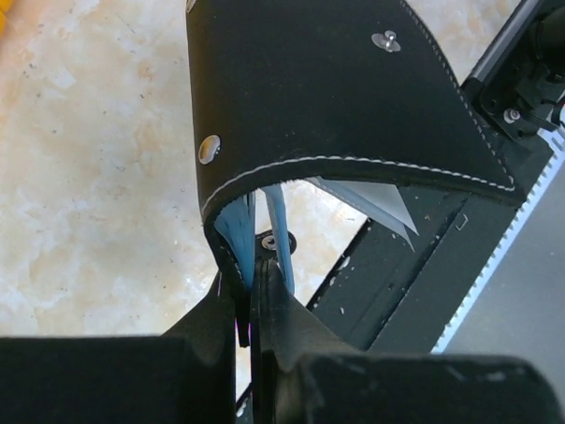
For this image, is the point at (111, 159) less than 20 cm away from the camera?
No
For this image, is the point at (94, 152) less than 10 cm away from the camera?
No
For this image, is the point at (113, 61) less than 60 cm away from the camera?
Yes
For this image, is the point at (399, 402) less than 7 cm away from the camera?
Yes
For this image, is the point at (225, 193) less than 6.1 cm away from the camera?
No
